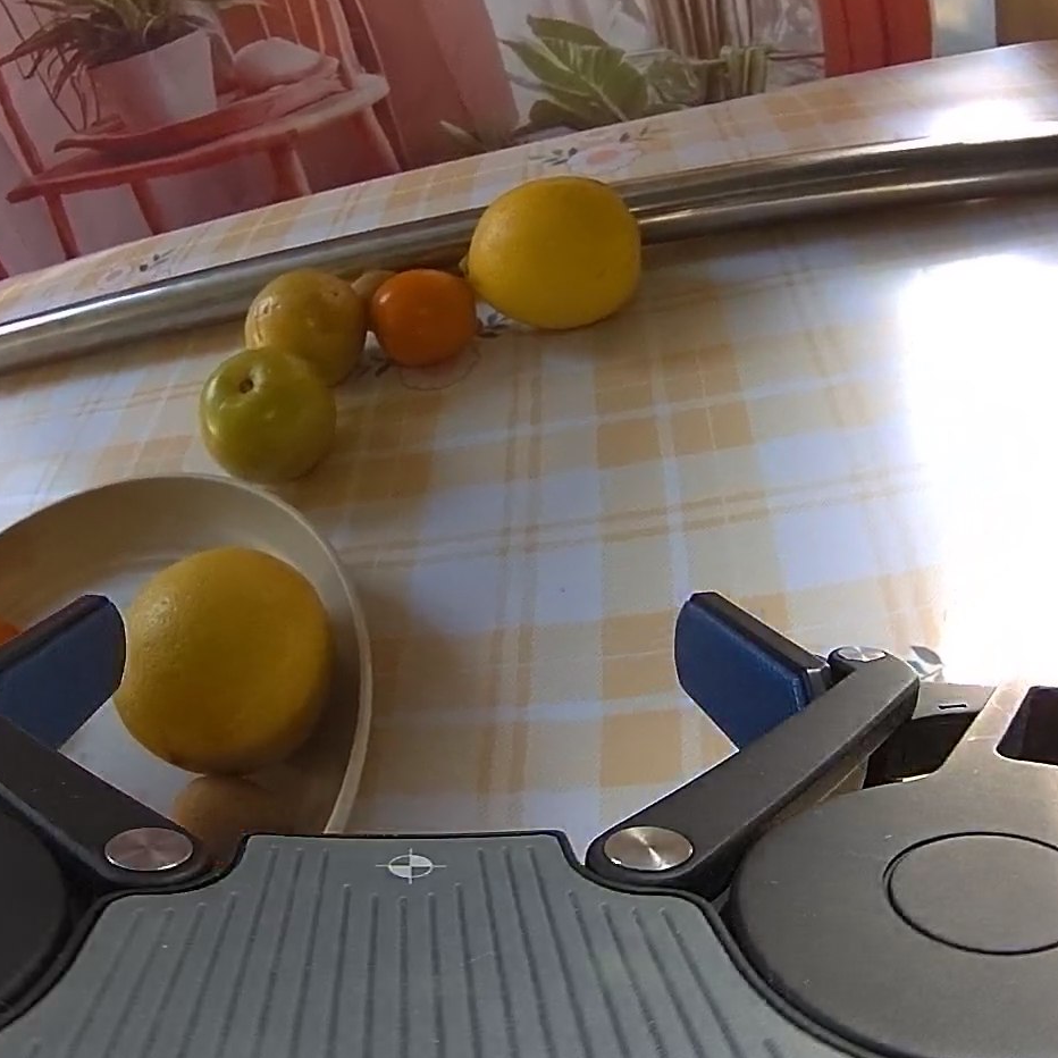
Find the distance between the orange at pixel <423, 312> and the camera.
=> About 309 millimetres.
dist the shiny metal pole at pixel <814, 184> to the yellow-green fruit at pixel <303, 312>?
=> About 205 millimetres.
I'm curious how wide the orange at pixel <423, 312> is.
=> About 39 millimetres.
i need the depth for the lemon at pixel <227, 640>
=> About 186 millimetres.
